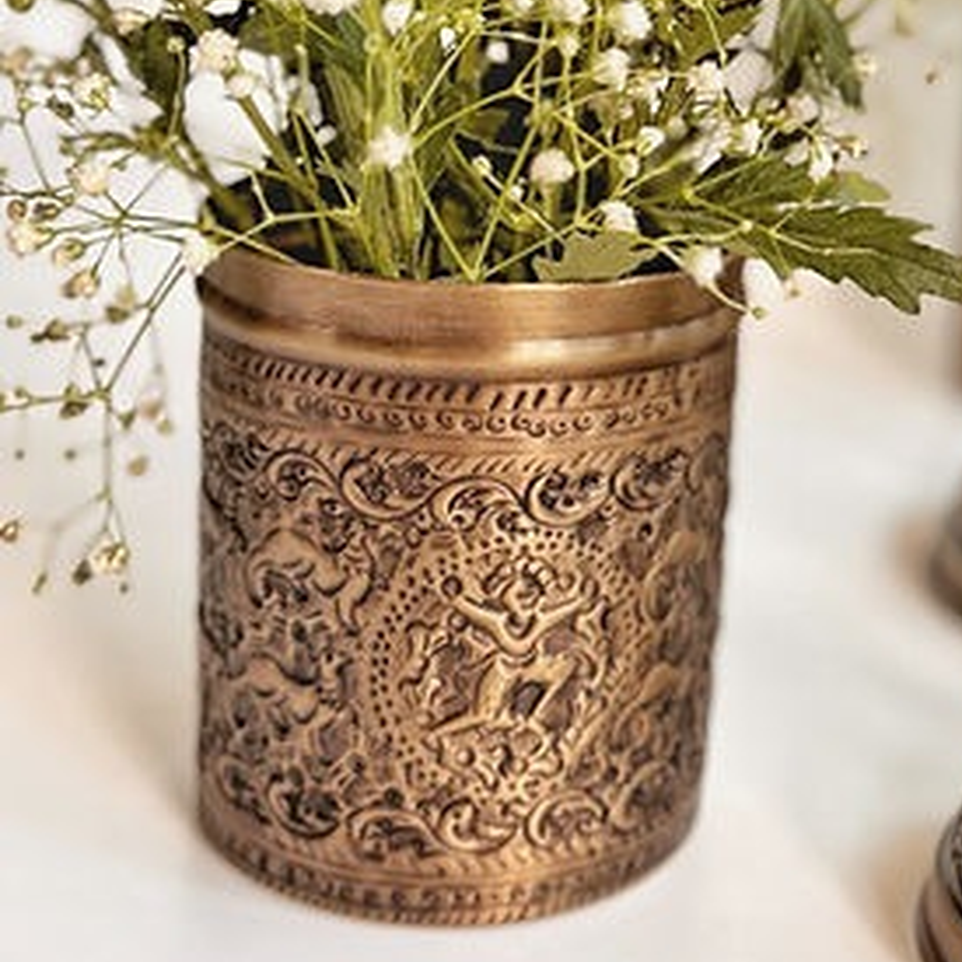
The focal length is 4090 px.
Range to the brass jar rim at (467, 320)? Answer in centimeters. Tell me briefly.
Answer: Around 74.4 cm.
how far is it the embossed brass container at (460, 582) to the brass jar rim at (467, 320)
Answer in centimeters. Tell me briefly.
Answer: Approximately 4.9 cm.
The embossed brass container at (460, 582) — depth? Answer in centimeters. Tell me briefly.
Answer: Somewhere near 75.3 cm.
